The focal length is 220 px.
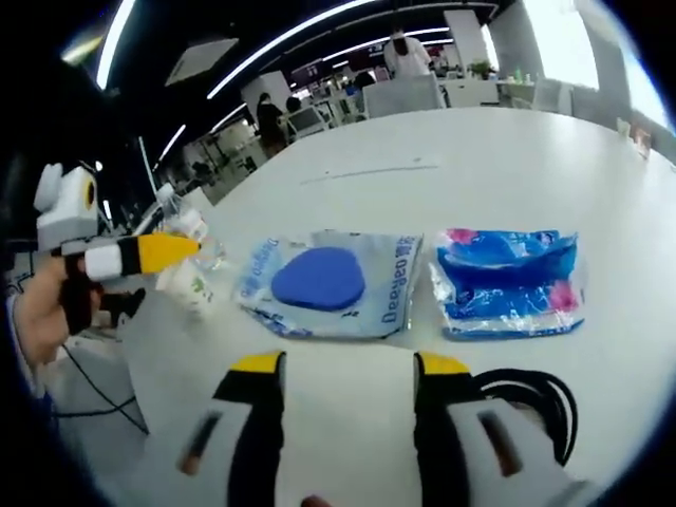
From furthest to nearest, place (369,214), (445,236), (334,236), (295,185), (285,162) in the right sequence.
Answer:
(285,162) → (295,185) → (369,214) → (334,236) → (445,236)

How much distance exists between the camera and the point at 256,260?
0.279 m

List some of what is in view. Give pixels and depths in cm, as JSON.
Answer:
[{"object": "blue disc", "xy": [318, 281], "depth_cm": 22.2}, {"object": "blue wrapper", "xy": [507, 280], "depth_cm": 13.9}, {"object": "worktop", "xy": [475, 158], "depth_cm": 31.6}]

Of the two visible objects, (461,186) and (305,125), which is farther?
(305,125)

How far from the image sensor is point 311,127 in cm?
247.8

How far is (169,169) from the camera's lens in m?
3.820

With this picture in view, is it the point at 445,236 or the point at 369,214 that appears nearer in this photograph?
the point at 445,236

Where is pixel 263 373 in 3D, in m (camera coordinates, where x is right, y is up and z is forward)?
(-0.034, -0.047, 0.076)

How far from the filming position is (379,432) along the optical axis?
0.114m

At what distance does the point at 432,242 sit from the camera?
220 millimetres

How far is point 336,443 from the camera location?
0.115 metres

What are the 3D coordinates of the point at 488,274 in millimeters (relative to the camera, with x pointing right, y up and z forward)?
(108, -13, 144)

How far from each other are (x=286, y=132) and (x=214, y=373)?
11.790 feet

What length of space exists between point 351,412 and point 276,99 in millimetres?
6057

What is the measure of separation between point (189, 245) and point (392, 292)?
0.167 m

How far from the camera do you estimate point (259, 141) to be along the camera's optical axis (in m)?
3.451

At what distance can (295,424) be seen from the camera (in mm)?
133

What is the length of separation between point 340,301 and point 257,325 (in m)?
0.104
